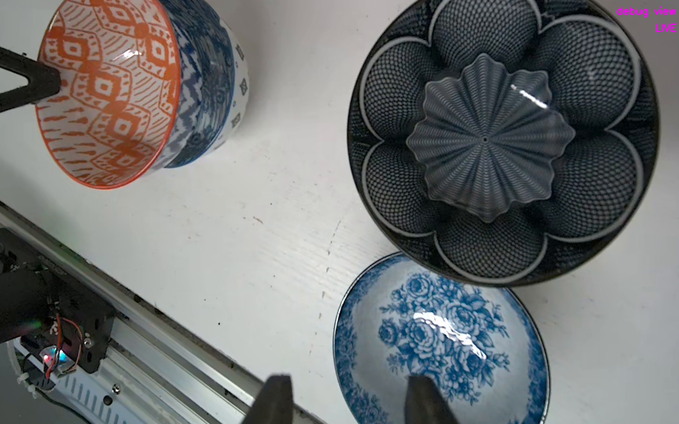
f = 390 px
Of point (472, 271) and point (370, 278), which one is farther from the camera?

The more distant is point (370, 278).

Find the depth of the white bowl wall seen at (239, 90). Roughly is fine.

I'd estimate 10 in.

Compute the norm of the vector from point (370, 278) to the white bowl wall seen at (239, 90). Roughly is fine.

approx 6 in

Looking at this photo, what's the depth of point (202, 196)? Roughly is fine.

13 in, roughly.

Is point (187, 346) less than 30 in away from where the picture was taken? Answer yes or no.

yes

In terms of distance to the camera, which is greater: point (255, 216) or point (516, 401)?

Point (255, 216) is more distant.

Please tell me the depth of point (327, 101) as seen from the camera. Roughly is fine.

Its depth is about 11 in.

